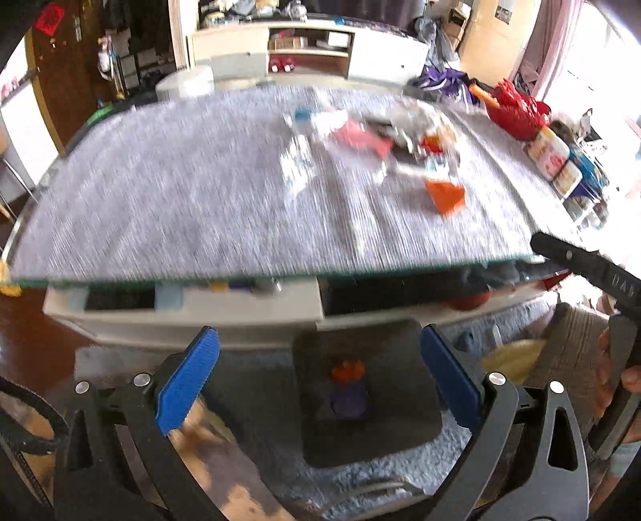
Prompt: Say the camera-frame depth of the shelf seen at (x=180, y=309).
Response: approx. 0.315 meters

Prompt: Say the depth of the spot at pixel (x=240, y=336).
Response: approx. 0.389 meters

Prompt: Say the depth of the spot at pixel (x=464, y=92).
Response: approx. 1.209 meters

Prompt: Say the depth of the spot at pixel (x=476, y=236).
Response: approx. 0.233 meters

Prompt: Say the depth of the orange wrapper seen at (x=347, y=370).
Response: approx. 0.300 meters

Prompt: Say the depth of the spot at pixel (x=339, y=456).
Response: approx. 0.232 meters

